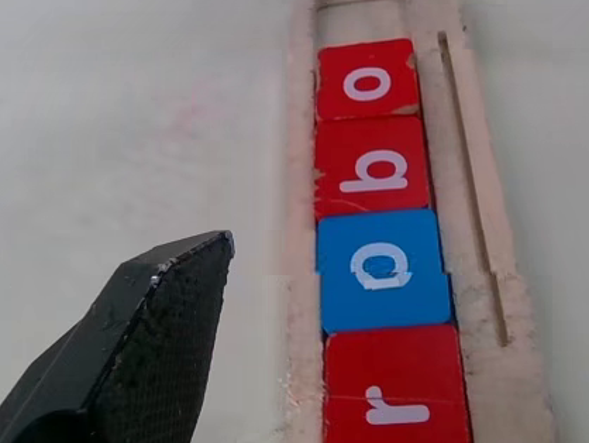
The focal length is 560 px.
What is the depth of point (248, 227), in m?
0.16
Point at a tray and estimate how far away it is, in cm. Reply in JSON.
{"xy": [530, 433], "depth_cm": 12.2}
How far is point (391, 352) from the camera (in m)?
0.13
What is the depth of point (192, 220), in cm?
16.3
